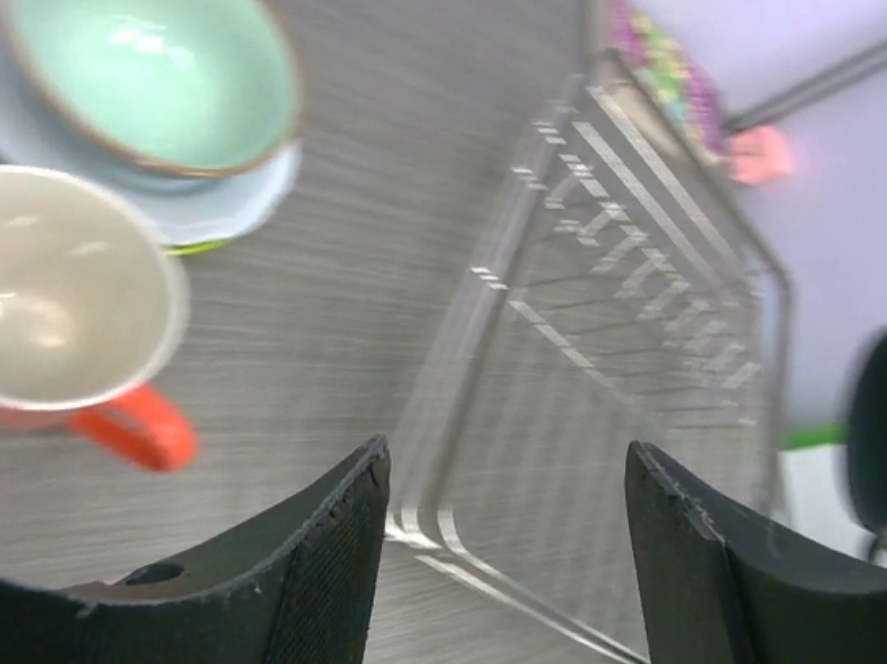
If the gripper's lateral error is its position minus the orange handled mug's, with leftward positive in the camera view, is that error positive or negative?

negative

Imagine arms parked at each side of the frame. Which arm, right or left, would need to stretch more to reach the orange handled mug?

right

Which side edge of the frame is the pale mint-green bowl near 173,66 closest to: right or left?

left

